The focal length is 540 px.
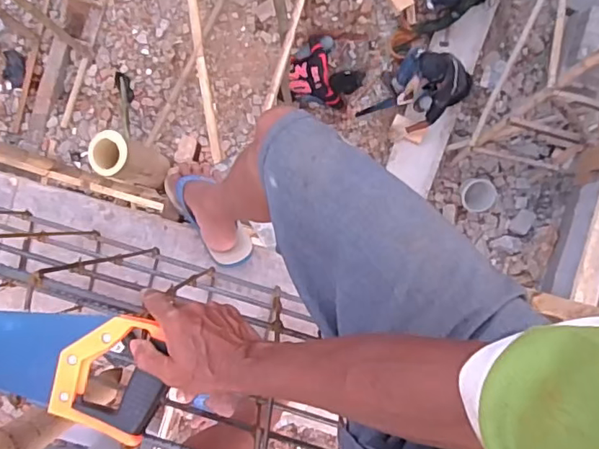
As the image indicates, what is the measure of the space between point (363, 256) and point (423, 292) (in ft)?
0.207

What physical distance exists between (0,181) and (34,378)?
680 millimetres

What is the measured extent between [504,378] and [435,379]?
0.052 m

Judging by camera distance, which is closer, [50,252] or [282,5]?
[50,252]

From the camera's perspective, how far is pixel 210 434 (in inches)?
29.37

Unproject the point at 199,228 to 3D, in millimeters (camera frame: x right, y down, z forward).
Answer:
(-193, 7, 1019)

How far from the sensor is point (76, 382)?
0.521 meters

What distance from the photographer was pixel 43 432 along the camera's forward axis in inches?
30.82

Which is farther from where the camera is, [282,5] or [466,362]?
[282,5]

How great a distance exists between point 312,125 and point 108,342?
1.006 feet

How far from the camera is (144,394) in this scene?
19.79 inches

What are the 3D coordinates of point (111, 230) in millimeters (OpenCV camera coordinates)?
(-377, 12, 1049)

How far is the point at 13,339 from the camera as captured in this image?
53.7 cm

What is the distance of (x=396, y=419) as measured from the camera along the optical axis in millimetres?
358

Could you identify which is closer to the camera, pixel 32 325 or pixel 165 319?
pixel 165 319

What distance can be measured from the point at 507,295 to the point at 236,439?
45.4cm

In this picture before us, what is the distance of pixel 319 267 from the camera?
551mm

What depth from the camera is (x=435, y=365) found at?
0.328m

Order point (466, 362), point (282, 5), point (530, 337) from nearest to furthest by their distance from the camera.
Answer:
point (530, 337) → point (466, 362) → point (282, 5)

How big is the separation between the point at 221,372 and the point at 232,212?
52.4 centimetres

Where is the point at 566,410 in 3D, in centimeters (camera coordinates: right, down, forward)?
(11.8, 8.3, 24.7)

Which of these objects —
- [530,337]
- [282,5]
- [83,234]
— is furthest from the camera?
[282,5]

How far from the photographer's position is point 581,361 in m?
0.249
